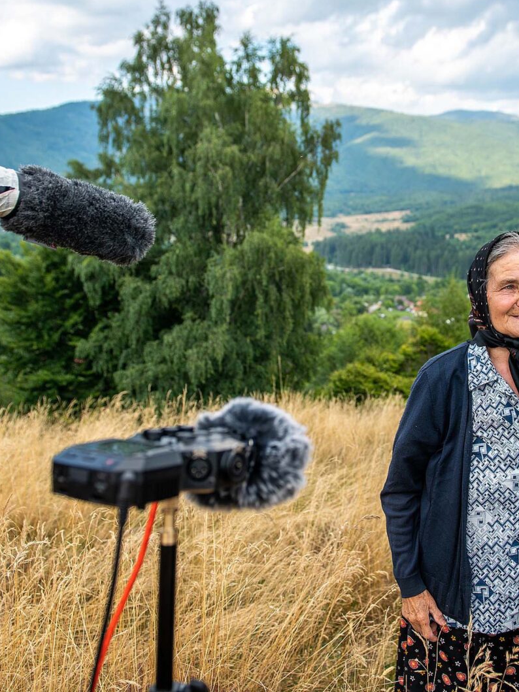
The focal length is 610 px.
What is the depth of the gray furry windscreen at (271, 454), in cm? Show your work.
Edges: (195, 426), (304, 427)
Physical size: about 18.3 cm
Apparent size = sqrt((304 - 195)^2 + (427 - 426)^2) = 109 px
Distance from the camera = focal length * physical size / apparent size = 610 * 18.3 / 109 = 102.4 cm
